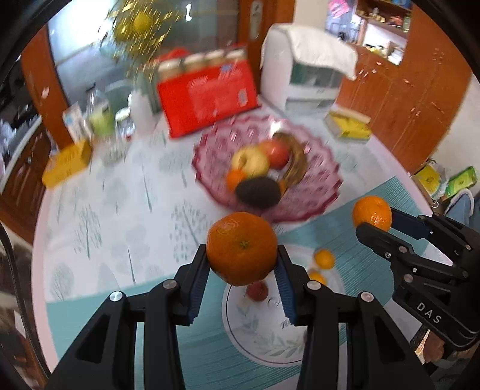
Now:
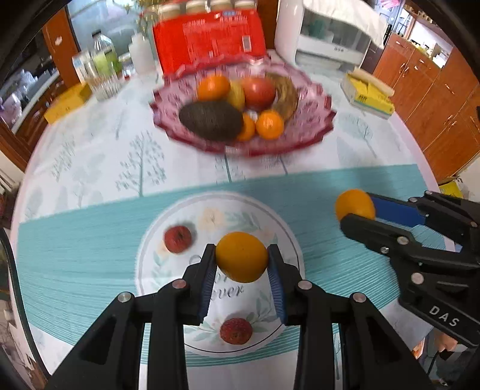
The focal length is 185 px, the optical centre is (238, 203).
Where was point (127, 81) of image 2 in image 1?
[130, 142]
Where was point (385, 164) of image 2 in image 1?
[373, 187]
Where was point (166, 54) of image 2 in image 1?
[173, 114]
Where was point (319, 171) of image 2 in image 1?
[332, 210]
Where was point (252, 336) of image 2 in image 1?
hidden
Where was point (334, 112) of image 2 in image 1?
[338, 164]
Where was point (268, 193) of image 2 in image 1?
[305, 238]
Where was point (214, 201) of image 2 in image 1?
hidden
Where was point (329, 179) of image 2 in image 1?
[340, 214]
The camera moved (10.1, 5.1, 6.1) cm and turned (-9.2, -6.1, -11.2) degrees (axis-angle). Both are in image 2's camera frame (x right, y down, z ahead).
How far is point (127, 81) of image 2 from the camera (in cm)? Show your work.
Match in image 1: (130, 142)
Lens distortion: too large to triangulate
Depth by eye ≈ 36.4 cm
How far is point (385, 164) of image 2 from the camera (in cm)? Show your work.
Match in image 1: (373, 187)
Lens distortion: too large to triangulate
Depth by eye ≈ 27.5 cm
